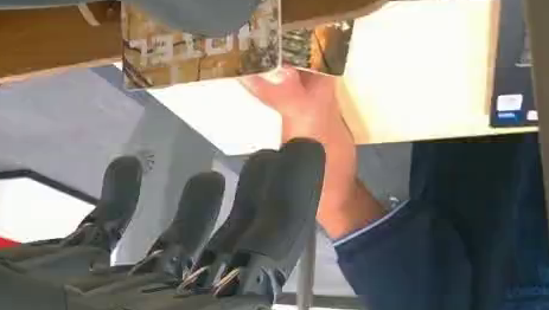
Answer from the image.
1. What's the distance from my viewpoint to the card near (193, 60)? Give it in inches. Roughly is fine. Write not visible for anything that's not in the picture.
6 in
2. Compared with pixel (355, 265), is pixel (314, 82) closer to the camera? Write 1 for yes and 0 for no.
1
